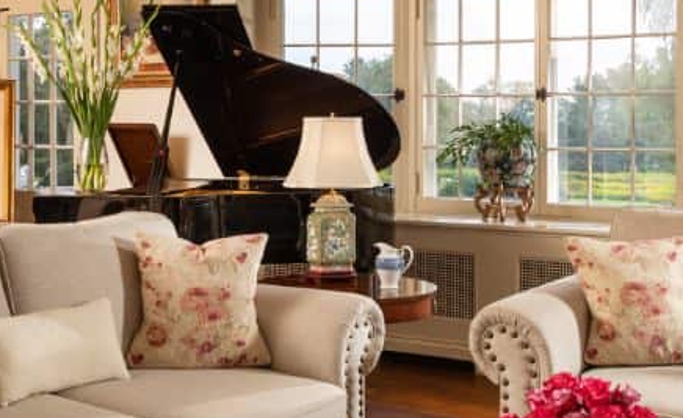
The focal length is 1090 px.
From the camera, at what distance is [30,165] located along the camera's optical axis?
699 centimetres

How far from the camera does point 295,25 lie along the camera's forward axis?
6226 millimetres

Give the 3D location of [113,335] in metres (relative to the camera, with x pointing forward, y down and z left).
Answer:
(3.18, 0.37, 0.67)

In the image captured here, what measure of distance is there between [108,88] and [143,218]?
1.93 m

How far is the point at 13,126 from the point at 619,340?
411 centimetres

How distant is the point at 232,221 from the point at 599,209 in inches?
78.0

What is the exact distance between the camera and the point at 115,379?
313cm

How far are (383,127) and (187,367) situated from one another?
191cm

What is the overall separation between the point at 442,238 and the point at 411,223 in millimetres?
183

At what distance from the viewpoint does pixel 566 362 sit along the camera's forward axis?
3265 mm

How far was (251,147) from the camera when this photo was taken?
528cm

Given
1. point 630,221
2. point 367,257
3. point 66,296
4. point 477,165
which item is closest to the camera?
point 66,296

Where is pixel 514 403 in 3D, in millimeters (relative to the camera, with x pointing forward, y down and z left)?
(3255, 573, -510)

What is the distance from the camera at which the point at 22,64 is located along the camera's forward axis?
6.94m

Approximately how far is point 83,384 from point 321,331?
71 cm

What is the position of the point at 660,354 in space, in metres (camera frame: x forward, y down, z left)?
(3.42, 0.45, -0.98)

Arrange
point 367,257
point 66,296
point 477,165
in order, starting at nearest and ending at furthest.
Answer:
point 66,296 → point 367,257 → point 477,165

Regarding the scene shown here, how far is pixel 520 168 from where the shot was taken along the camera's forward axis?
5559 mm

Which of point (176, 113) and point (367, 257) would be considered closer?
point (367, 257)

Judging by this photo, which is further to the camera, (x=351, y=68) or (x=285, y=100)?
(x=351, y=68)

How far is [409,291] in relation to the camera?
149 inches

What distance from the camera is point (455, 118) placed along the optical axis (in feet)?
19.6

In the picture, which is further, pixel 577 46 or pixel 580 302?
pixel 577 46
